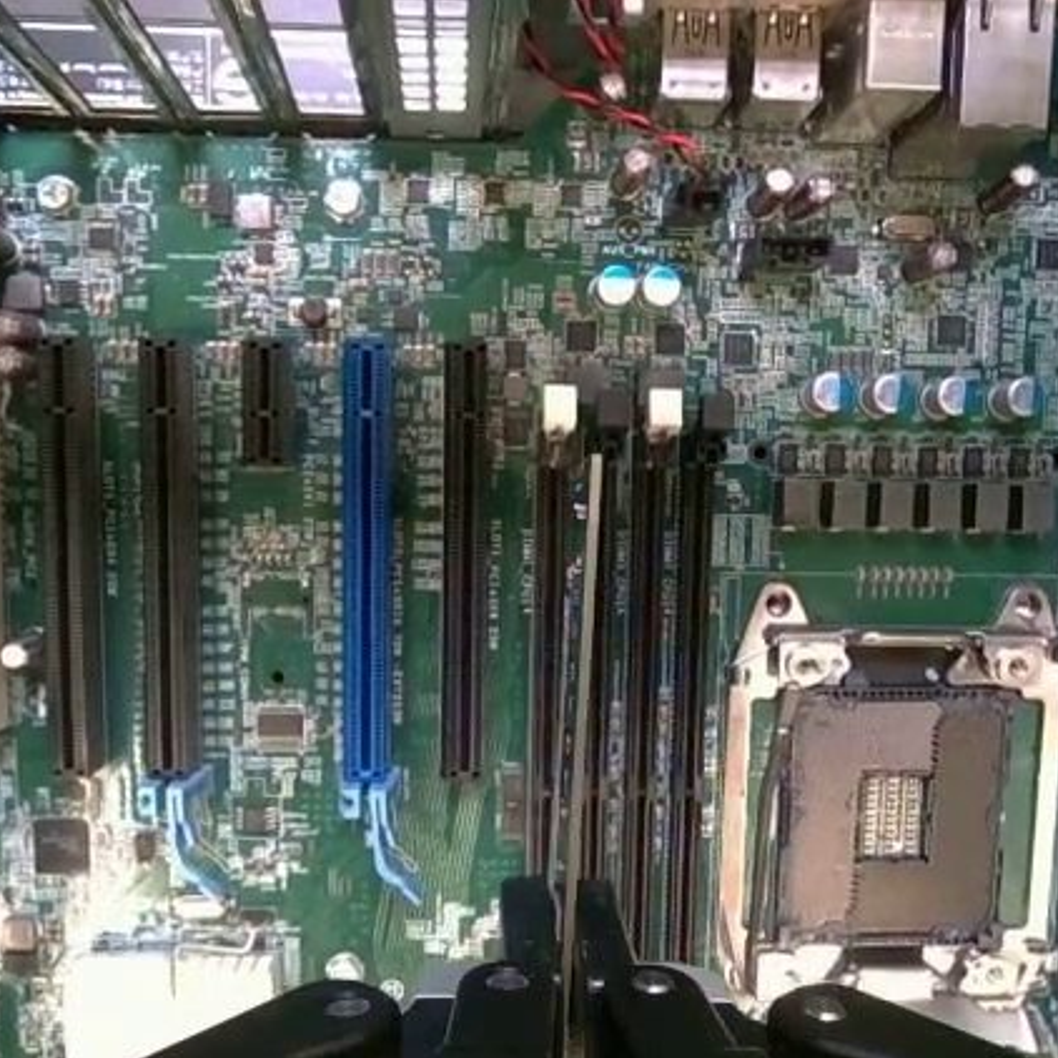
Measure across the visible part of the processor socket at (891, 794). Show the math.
Physical span ≈ 8.0 cm
Edges: (891, 630), (891, 986)
Span in the image = 986 - 630 = 356 px
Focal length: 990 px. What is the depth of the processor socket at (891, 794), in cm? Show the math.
Depth = focal length · physical span / span in the image = 990 · 8.0 / 356 = 22.2 cm
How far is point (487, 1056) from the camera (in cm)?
9.1
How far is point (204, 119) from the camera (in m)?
0.197
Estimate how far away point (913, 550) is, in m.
0.214
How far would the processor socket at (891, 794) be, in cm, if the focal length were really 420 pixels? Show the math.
Depth = focal length · physical span / span in the image = 420 · 8.0 / 356 = 9.4 cm
